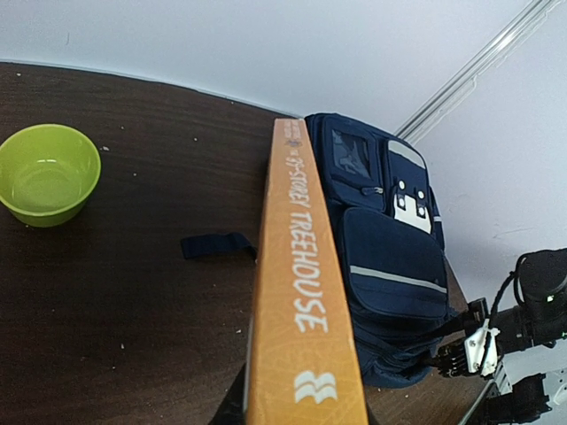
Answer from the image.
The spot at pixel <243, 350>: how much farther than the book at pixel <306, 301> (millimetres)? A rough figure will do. 221
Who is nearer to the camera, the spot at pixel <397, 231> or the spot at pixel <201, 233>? spot at pixel <201, 233>
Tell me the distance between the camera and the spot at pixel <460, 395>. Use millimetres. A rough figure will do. 442
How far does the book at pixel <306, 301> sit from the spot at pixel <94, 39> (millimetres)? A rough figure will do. 529
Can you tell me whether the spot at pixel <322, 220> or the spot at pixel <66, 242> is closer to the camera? spot at pixel <322, 220>
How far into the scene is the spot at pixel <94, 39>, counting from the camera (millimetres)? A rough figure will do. 348
